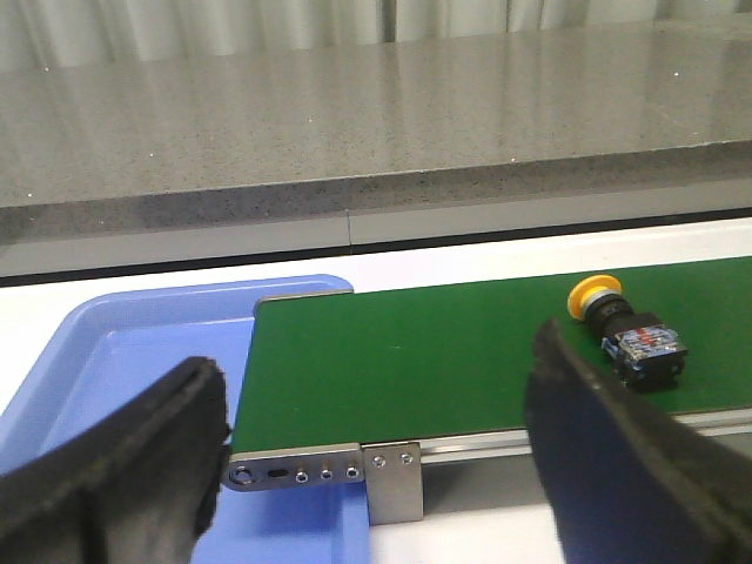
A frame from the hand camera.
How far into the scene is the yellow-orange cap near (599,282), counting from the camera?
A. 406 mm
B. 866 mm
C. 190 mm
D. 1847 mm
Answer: A. 406 mm
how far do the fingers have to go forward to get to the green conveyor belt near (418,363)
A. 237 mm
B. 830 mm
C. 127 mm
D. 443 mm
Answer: A. 237 mm
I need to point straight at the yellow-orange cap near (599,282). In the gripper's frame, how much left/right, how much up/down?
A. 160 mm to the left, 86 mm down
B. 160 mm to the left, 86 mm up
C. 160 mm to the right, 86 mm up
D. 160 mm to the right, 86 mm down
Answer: D. 160 mm to the right, 86 mm down
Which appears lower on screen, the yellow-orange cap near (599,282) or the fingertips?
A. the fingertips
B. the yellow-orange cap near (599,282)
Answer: A. the fingertips
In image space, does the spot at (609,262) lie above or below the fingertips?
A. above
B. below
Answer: A. above
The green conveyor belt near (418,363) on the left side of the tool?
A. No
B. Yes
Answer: A. No
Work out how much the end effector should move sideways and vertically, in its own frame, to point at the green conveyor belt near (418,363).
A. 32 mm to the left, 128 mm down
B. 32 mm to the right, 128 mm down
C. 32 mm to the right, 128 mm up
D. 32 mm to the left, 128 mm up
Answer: B. 32 mm to the right, 128 mm down
